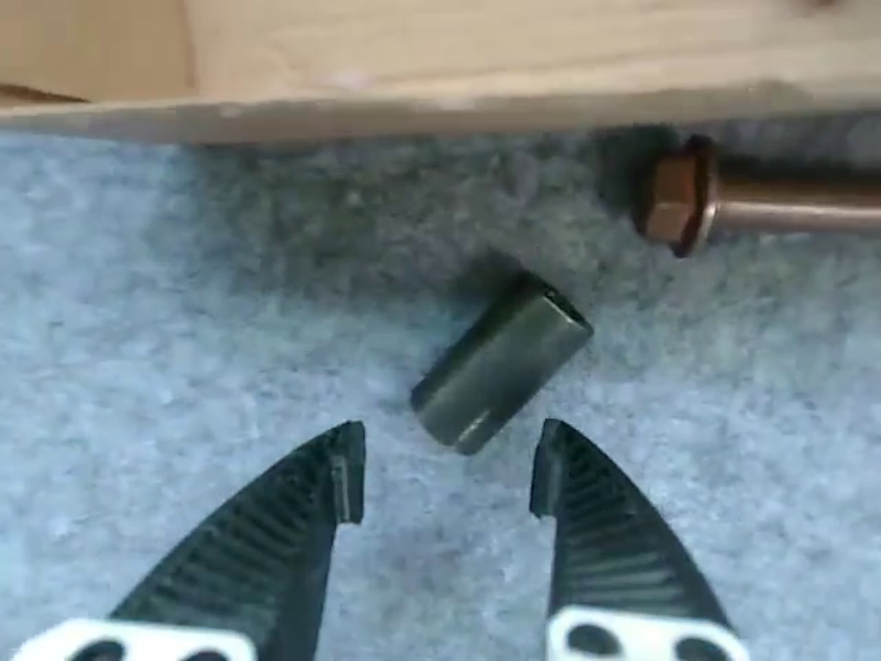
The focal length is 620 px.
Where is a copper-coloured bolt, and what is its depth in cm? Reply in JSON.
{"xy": [744, 201], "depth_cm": 12.1}
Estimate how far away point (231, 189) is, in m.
0.16
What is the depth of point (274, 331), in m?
0.17
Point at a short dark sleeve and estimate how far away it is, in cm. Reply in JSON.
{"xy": [504, 362], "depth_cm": 14.4}
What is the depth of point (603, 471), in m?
0.11
